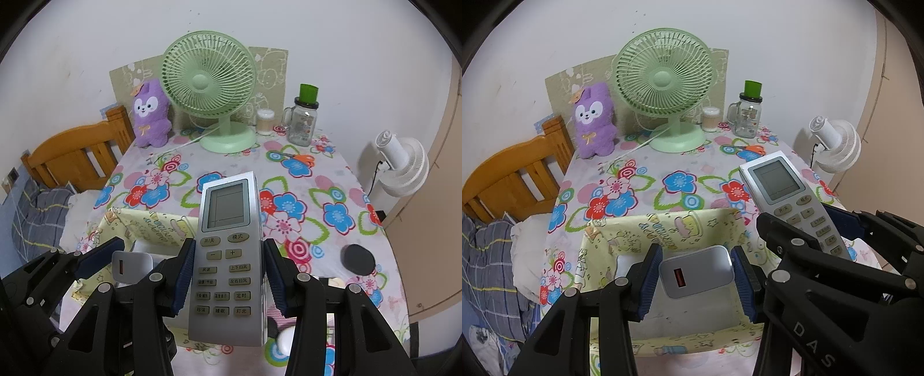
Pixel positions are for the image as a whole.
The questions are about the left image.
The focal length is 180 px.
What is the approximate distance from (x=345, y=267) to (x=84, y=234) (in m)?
0.556

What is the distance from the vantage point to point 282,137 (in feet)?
1.749

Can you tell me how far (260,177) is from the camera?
411mm

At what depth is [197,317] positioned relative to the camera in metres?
0.087

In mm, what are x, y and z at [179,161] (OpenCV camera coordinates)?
(-138, -101, 469)

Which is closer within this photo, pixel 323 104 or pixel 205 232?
pixel 205 232

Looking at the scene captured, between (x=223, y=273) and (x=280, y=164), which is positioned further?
(x=280, y=164)

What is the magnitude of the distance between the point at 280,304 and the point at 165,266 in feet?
0.206

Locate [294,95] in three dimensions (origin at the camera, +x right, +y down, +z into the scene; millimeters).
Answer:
(221, -352, 507)

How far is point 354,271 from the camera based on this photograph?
23.5 centimetres

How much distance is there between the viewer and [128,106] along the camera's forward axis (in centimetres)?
50.8

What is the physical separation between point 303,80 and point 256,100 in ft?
0.607

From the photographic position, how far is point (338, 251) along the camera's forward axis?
0.905ft

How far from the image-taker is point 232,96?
0.329 metres

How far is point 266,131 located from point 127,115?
50.3cm

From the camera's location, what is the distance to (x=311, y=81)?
462 mm

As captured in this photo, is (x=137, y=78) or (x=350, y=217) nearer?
(x=350, y=217)

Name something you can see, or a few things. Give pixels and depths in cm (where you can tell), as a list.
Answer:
- cotton-swab jar (265, 121): 51.0 cm
- green lid (309, 94): 38.3 cm
- charger (131, 265): 12.0 cm
- white fan (404, 165)
- silver air-conditioner remote (228, 246): 10.7 cm
- purple plush toy (152, 112): 45.7 cm
